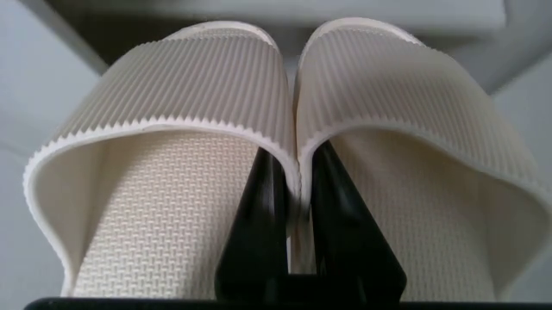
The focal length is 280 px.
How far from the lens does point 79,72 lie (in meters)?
0.164

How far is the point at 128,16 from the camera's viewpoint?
21.1 cm

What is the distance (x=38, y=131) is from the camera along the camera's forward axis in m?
0.272

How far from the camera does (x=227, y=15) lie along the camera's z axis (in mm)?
180

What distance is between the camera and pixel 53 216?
101 mm

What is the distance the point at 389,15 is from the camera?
167mm

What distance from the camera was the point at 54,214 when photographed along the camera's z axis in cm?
10.2

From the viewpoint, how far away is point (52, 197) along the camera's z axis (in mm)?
101

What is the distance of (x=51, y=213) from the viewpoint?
100 millimetres
